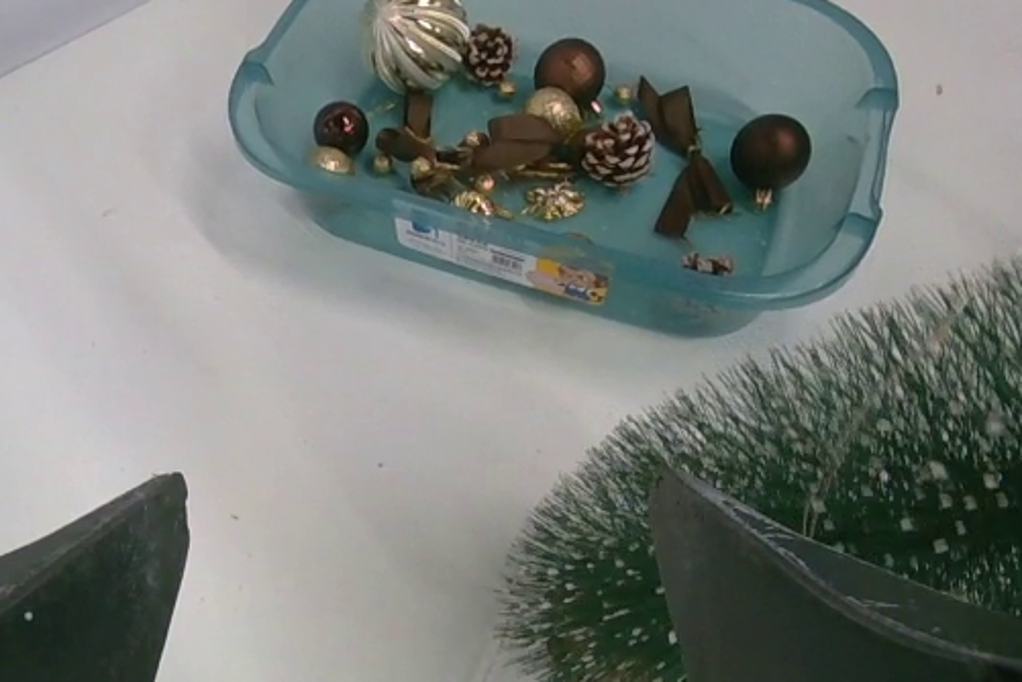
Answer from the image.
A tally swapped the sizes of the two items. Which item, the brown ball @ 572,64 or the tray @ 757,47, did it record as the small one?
the tray
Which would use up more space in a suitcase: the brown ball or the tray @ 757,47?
the tray
